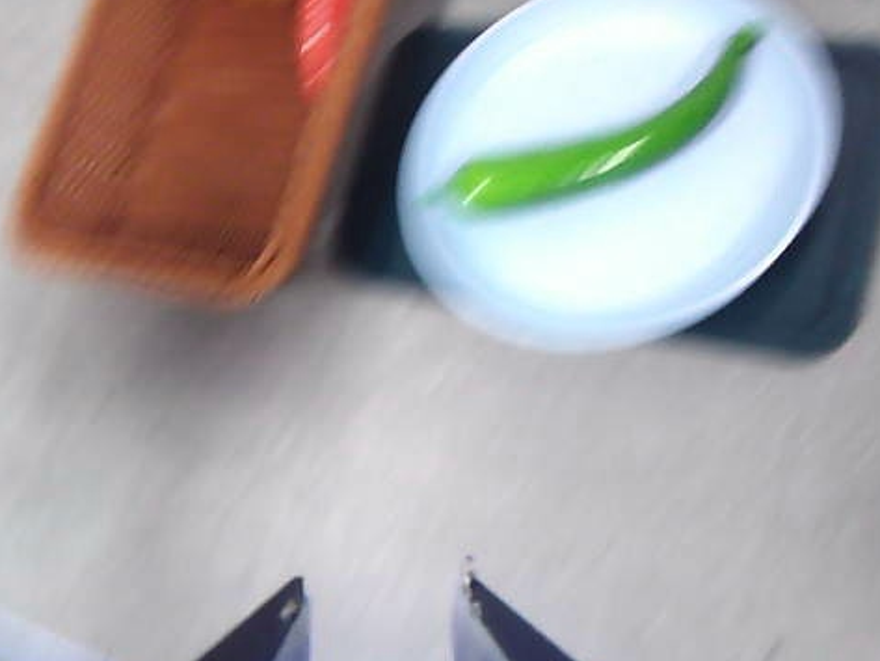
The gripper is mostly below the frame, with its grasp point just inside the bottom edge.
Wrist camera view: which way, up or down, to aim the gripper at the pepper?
Go up.
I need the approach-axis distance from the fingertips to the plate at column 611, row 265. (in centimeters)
31.9 centimetres more.
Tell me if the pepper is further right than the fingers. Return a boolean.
true
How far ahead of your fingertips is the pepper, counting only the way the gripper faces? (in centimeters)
That'd be 32.5 centimetres.
